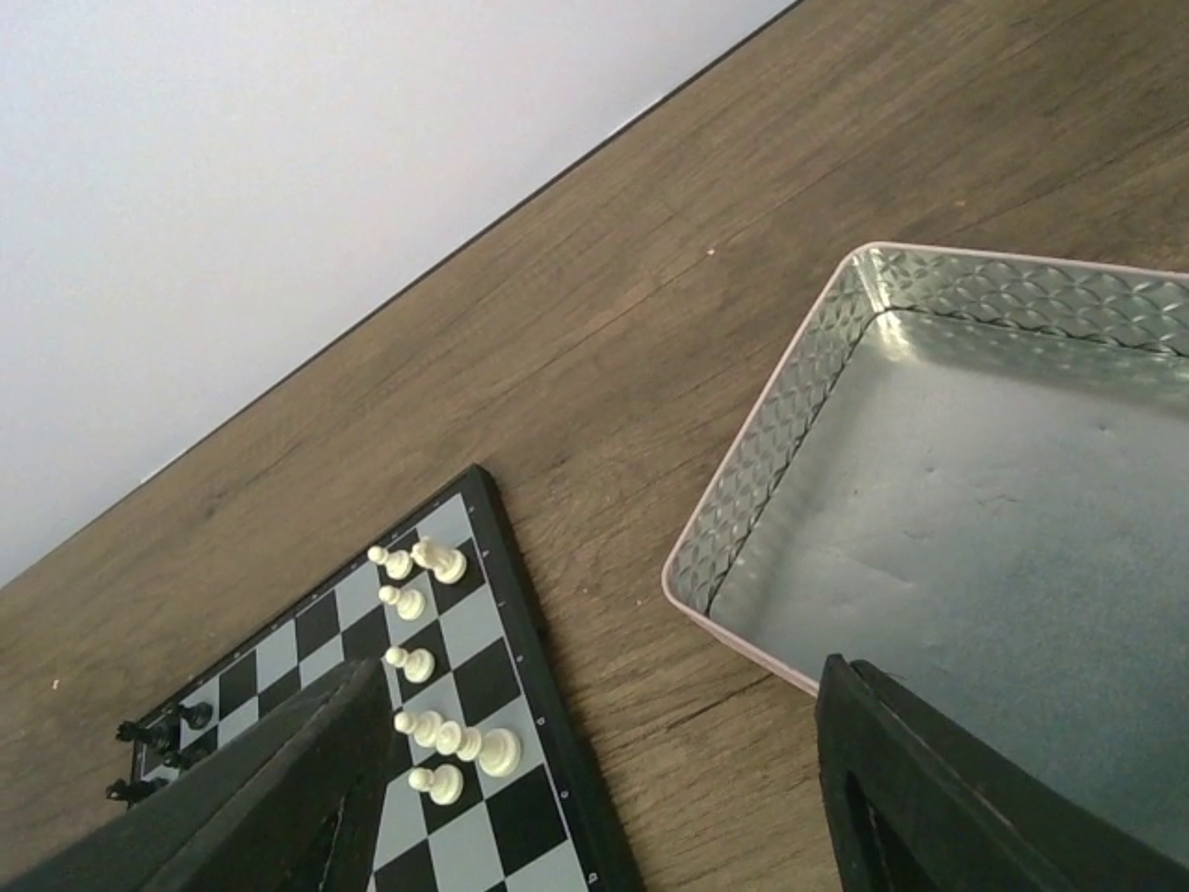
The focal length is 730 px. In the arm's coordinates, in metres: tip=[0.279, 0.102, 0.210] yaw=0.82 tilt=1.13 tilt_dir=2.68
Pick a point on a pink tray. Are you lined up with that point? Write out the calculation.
Pink tray: pixel (744, 493)
Where the gripper would land if lowered vertically: (916, 853)
Gap right in the image: about -0.033 m
Gap up in the image: about 0.132 m
Image right, in the arm's axes = (cos(yaw), sin(yaw)) = (cos(0.82), sin(0.82)) = (0.682, 0.731)
Image up, in the arm's axes = (-sin(yaw), cos(yaw)) = (-0.731, 0.682)
Move = gap right * image right + gap up * image up = -0.033 * (0.682, 0.731) + 0.132 * (-0.731, 0.682) = (-0.119, 0.066) m
Goal = tip + move = (0.279, 0.102) + (-0.119, 0.066) = (0.160, 0.168) m
Length of the move = sqrt((-0.119)^2 + 0.066^2) = 0.136 m
Lined up (within 0.02 m)? 0.136 >= 0.02, so no
